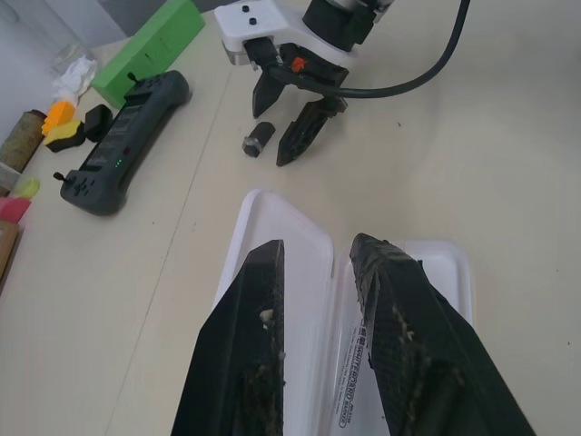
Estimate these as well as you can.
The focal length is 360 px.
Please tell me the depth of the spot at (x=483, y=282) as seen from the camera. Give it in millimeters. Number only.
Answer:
235
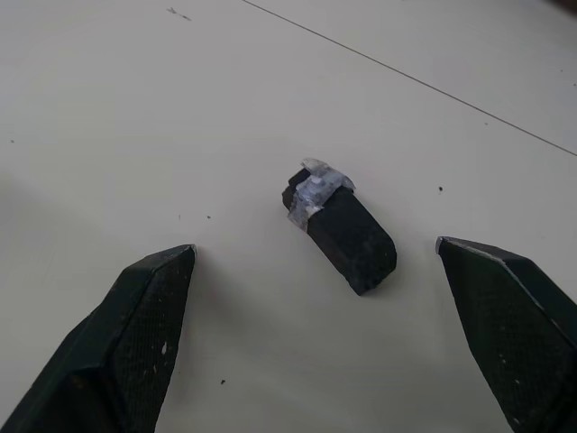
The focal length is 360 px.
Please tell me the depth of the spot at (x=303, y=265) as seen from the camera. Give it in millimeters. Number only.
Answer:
111
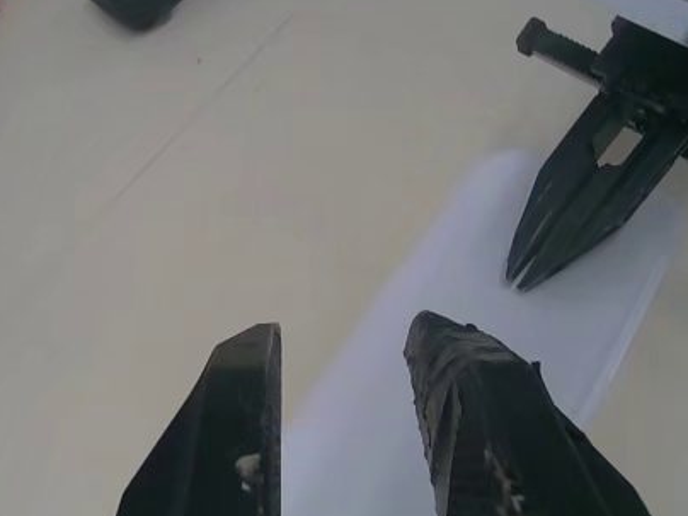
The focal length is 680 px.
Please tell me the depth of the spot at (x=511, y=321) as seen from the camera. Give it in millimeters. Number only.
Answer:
276
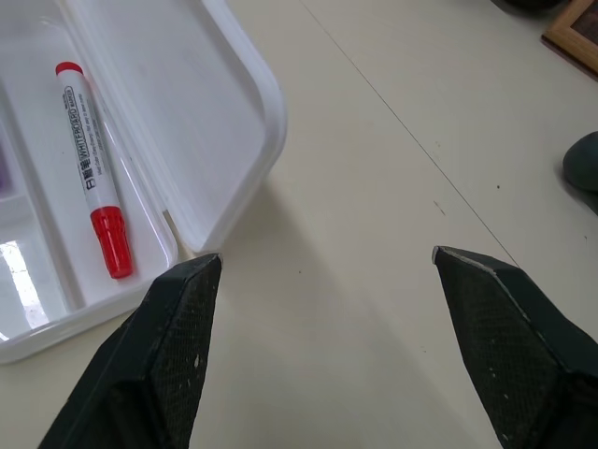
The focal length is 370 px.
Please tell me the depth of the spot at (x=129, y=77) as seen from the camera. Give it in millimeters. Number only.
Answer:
195
